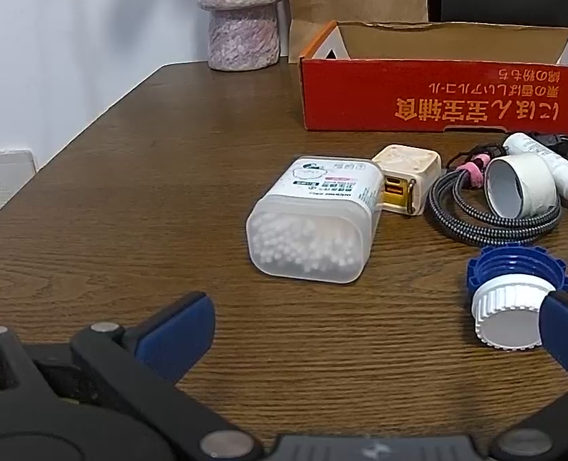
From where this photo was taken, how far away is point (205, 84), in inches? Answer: 26.1in
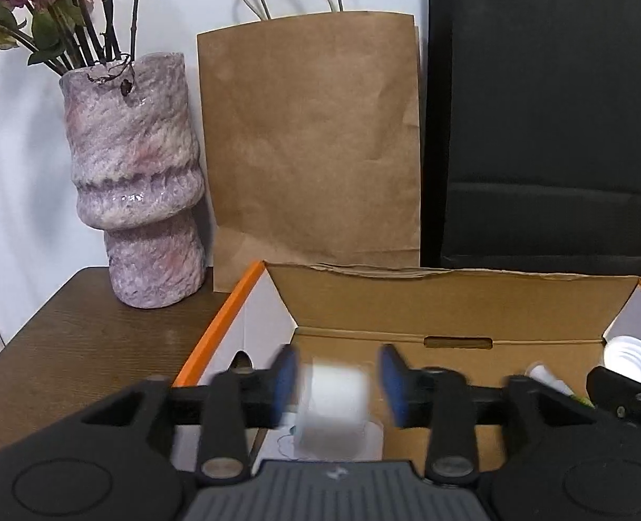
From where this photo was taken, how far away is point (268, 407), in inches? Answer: 3.7in
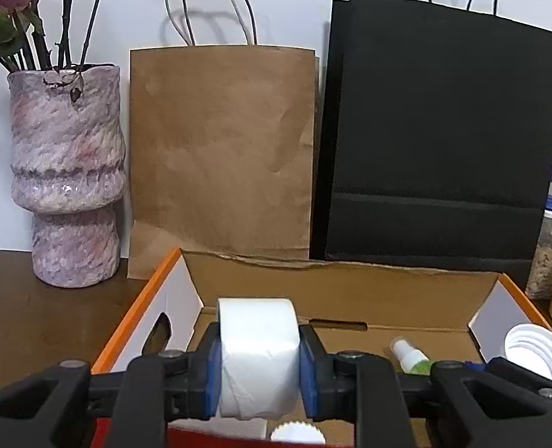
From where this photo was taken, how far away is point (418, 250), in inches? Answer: 18.3in
